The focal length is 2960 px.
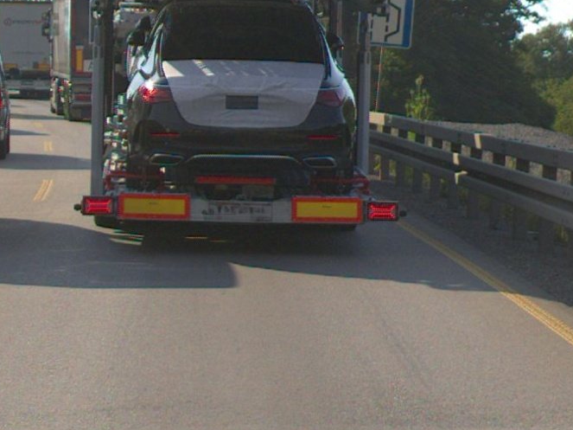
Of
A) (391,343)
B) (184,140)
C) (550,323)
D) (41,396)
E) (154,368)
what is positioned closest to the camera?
(41,396)

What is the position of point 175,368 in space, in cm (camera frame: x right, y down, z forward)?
(-55, 76, 1477)

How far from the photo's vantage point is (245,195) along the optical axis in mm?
25168

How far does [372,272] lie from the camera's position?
72.0 ft

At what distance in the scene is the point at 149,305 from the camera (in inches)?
734

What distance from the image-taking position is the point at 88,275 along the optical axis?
69.0 ft

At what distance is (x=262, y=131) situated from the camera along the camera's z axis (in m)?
22.9

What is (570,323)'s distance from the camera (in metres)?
17.8

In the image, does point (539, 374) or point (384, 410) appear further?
point (539, 374)

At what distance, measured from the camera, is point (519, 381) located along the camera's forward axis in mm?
14223

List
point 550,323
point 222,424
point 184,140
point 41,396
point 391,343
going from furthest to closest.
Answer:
point 184,140 → point 550,323 → point 391,343 → point 41,396 → point 222,424

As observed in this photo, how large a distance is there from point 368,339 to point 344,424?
4.00 m

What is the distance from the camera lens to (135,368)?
48.5 ft

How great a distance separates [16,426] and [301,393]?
179 cm

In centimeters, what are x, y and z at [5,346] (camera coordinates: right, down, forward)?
(-148, 69, 1568)

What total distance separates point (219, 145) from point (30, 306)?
195 inches

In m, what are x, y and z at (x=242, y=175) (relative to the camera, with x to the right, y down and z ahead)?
(-0.37, -0.33, 24.89)

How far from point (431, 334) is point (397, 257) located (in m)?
6.96

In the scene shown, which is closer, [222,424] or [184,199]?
[222,424]

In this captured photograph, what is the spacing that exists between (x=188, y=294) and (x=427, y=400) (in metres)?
6.03

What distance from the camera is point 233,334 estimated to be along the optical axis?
16.6 m

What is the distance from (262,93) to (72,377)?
8941 mm

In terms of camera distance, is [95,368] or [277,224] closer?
[95,368]
